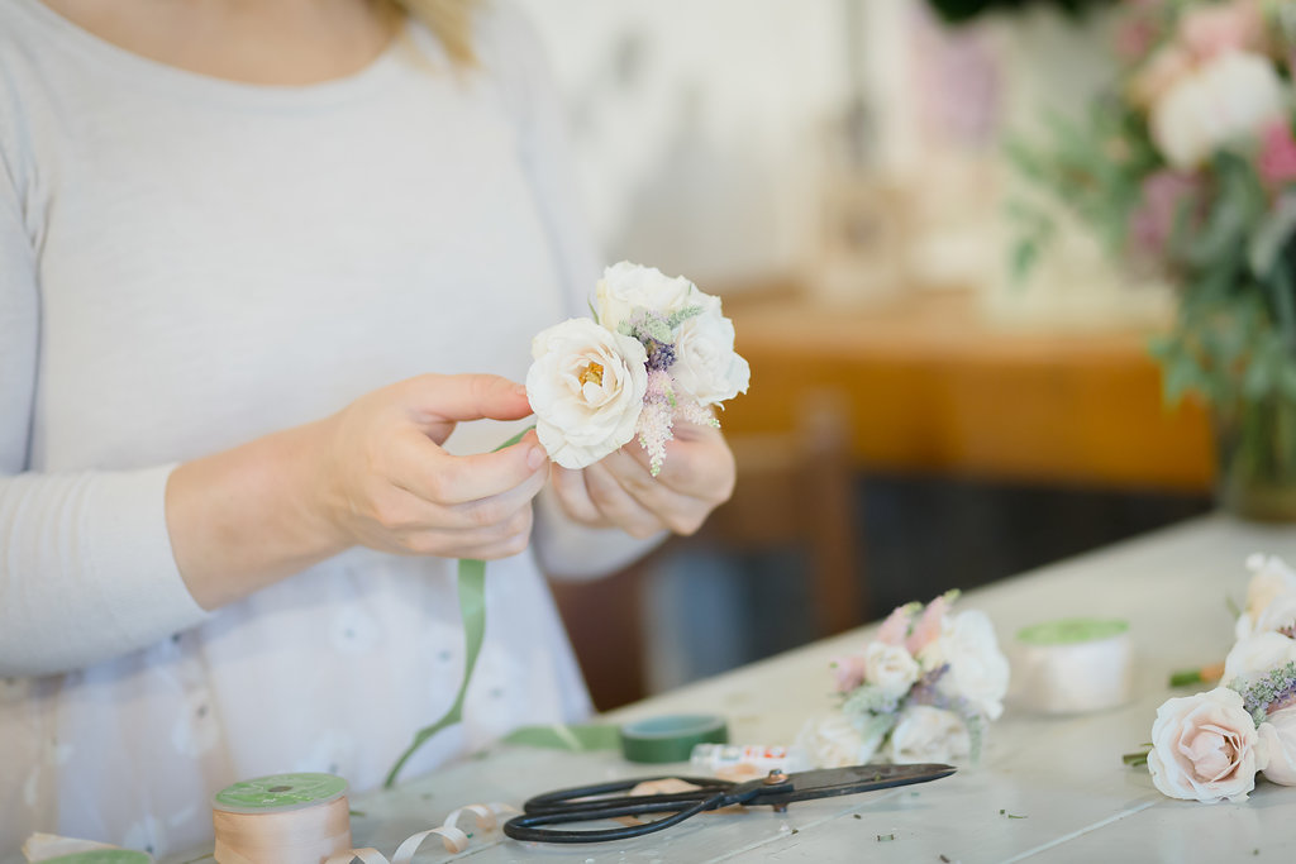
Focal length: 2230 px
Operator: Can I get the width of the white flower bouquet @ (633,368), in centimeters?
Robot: Approx. 10.3 centimeters
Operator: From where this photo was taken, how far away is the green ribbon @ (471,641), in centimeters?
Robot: Approx. 119.9 centimeters
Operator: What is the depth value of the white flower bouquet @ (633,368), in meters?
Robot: Approx. 1.051 meters
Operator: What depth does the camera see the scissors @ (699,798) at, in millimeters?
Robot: Approx. 1094 millimeters
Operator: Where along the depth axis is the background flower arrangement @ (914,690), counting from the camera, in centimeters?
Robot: Approx. 114.5 centimeters
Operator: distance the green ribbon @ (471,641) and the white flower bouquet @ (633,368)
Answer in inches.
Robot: Approx. 8.8 inches
